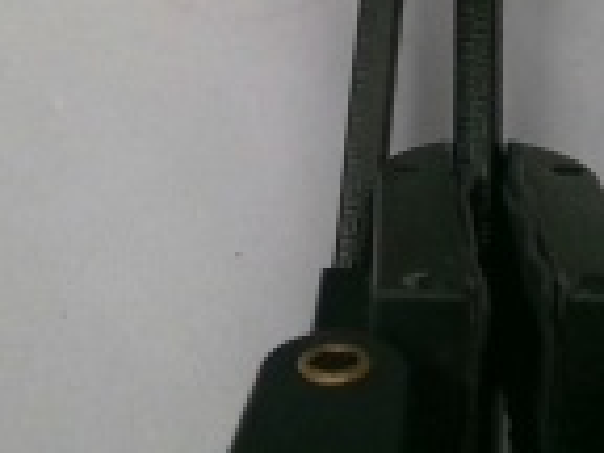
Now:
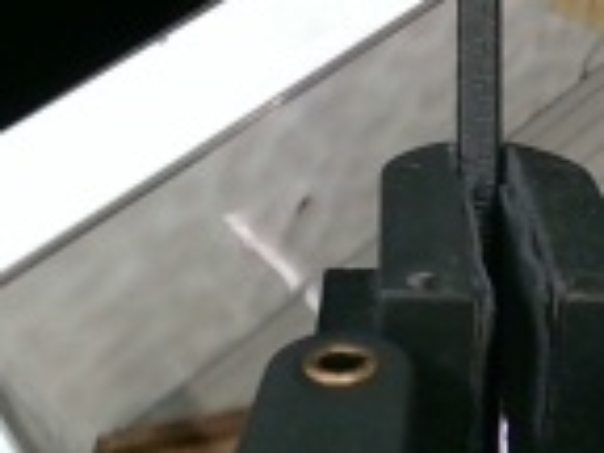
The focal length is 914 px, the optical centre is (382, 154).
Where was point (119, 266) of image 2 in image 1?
out of view
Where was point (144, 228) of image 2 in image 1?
out of view
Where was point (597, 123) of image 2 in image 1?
out of view
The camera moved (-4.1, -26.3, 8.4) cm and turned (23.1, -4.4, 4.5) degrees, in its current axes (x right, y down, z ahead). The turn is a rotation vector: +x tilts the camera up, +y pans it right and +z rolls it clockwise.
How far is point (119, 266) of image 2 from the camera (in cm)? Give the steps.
Same point in image 1: out of view, so can't triangulate
Estimated depth ≈ 24.0 cm
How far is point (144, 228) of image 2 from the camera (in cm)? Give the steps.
Same point in image 1: out of view, so can't triangulate
Estimated depth ≈ 23.9 cm
